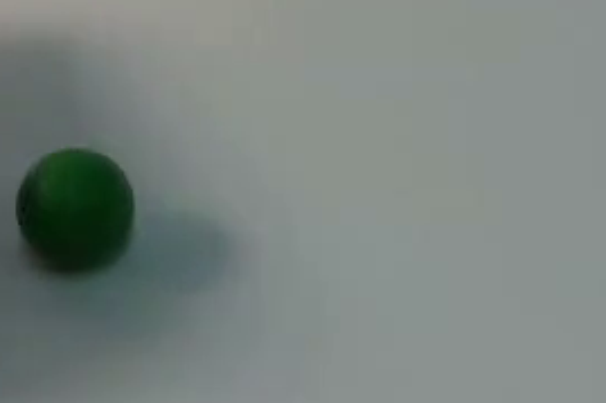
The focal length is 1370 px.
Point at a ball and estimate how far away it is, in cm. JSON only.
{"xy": [75, 210], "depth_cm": 50.6}
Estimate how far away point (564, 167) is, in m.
0.560
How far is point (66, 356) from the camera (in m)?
0.502
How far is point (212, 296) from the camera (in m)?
0.519
